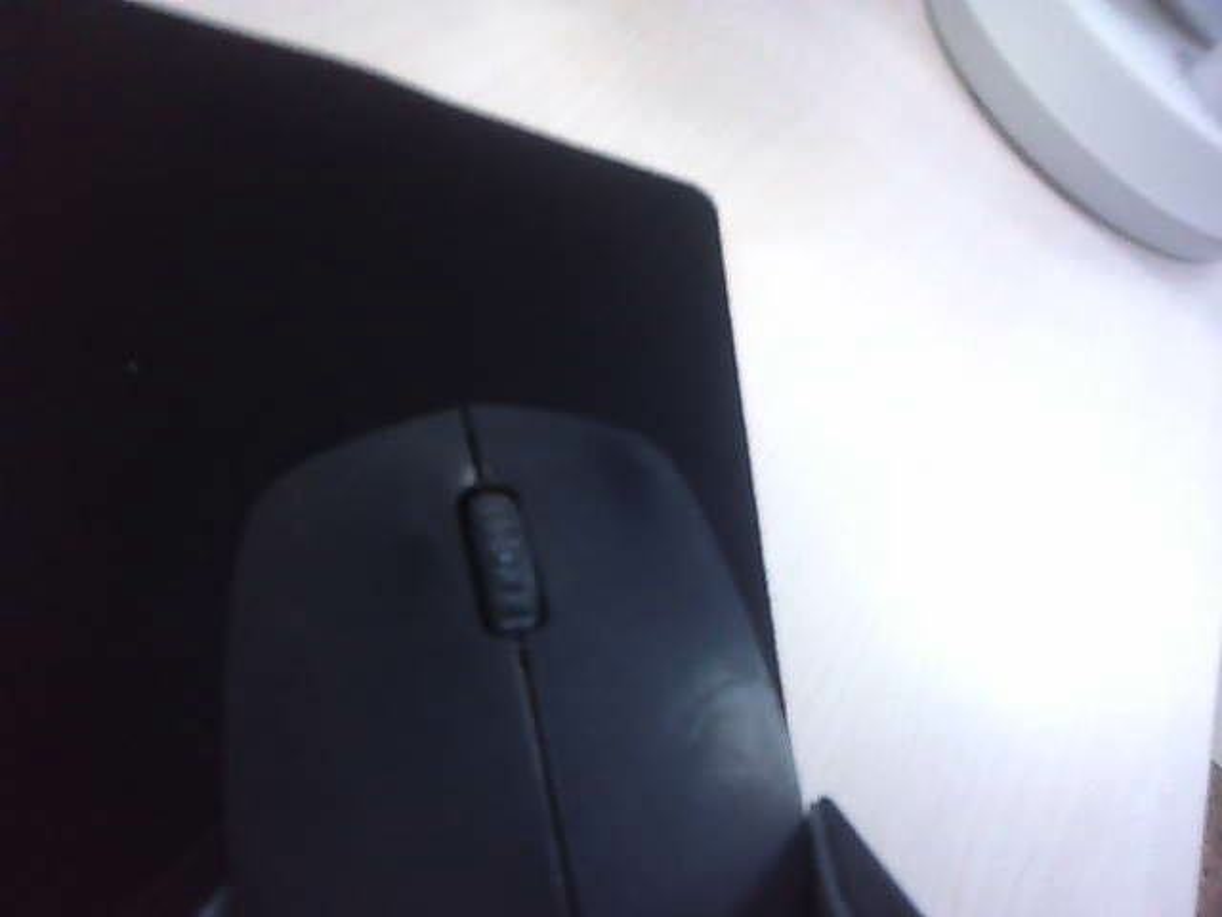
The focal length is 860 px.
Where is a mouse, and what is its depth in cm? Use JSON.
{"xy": [503, 705], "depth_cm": 8.6}
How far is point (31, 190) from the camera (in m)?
0.161
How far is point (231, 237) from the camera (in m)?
0.174
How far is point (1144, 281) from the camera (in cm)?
35.2
